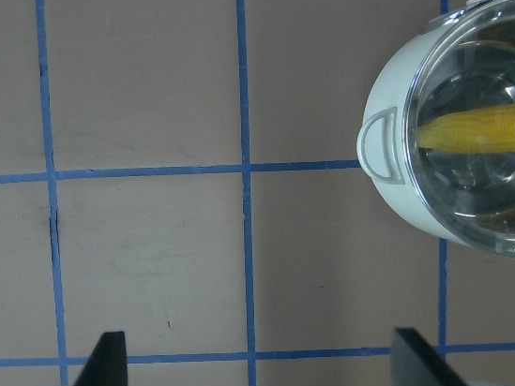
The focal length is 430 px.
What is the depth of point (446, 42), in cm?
39.0
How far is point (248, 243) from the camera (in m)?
0.54
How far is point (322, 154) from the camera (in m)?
0.53
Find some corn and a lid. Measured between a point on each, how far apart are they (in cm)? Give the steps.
Corn: pixel (484, 130), depth ≈ 43.5 cm
Lid: pixel (461, 114), depth ≈ 44.4 cm
Gap across the image ≈ 2.6 cm
Depth gap = 44.4 - 43.5 = 0.9 cm
Distance = sqrt(gap across the image^2 + depth gap^2) = sqrt(2.6^2 + 0.9^2) = 2.8 cm
